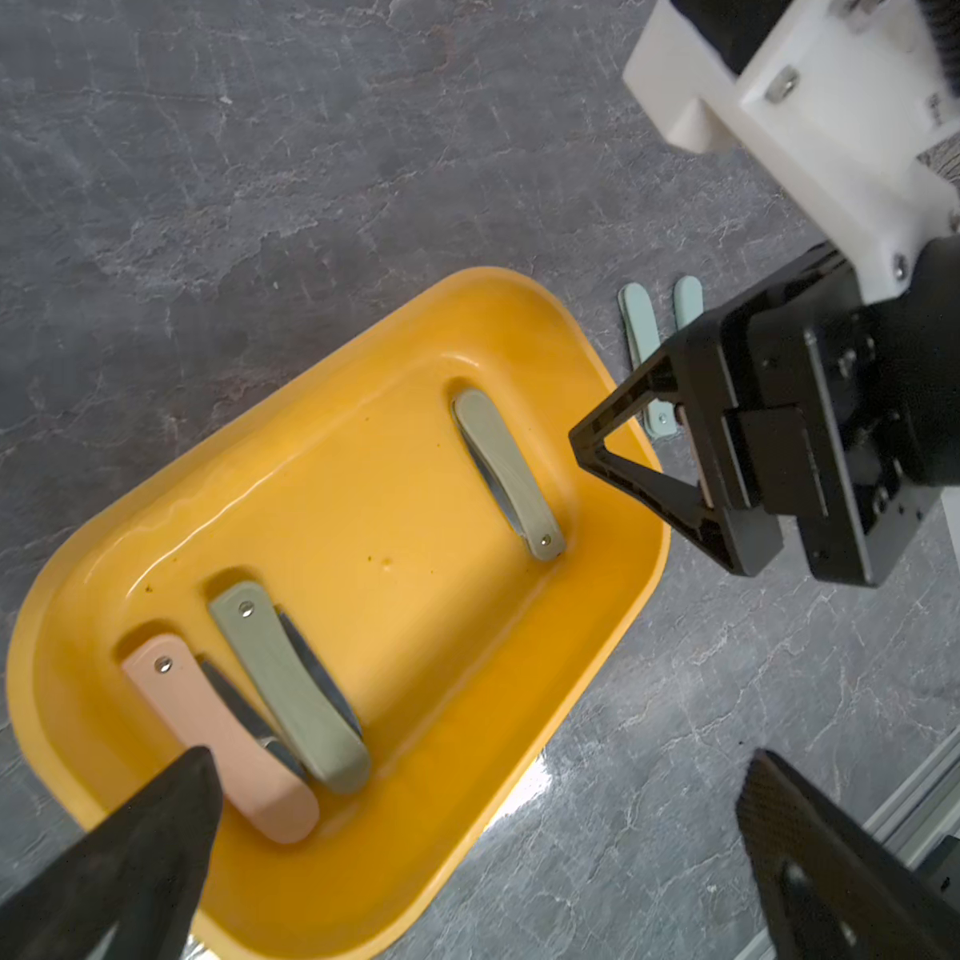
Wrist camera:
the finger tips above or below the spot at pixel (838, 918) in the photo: Above.
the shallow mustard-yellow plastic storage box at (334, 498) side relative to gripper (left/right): Left.
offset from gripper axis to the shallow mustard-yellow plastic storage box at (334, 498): Left 6 centimeters, down 4 centimeters.
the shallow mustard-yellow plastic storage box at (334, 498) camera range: 25 centimeters.
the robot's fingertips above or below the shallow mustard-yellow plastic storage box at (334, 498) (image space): Below.
